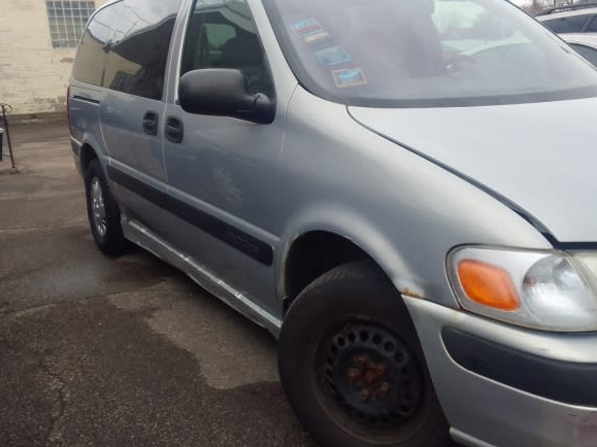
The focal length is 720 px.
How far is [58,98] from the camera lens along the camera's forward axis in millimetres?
17633

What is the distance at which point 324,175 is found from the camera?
8.08 ft

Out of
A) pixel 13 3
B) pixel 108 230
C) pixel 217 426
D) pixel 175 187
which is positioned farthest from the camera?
pixel 13 3

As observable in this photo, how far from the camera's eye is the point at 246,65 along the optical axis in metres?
3.05

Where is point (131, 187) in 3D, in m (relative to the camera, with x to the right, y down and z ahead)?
(-0.97, -0.21, 4.23)

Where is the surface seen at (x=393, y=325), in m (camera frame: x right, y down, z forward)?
(0.29, 0.31, 2.20)

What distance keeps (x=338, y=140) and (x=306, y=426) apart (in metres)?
1.02

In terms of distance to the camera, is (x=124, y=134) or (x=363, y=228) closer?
(x=363, y=228)

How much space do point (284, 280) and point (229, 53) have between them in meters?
1.11

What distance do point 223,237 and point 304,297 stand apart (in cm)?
81

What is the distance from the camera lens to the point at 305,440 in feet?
8.84

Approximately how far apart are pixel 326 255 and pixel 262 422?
2.34 feet

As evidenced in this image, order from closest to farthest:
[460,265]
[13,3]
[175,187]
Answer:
[460,265] → [175,187] → [13,3]

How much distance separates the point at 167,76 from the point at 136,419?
1695 mm

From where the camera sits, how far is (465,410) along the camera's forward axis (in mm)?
2015

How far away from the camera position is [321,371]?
8.20ft

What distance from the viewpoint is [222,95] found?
8.91 ft

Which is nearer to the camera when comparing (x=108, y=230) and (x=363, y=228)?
(x=363, y=228)

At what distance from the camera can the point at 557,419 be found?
5.96 feet

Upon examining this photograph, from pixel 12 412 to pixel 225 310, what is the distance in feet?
4.33

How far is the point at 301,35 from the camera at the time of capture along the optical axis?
2.89 meters

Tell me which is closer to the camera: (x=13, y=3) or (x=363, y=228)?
(x=363, y=228)

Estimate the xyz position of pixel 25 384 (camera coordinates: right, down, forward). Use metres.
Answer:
(-1.20, 0.71, 3.26)
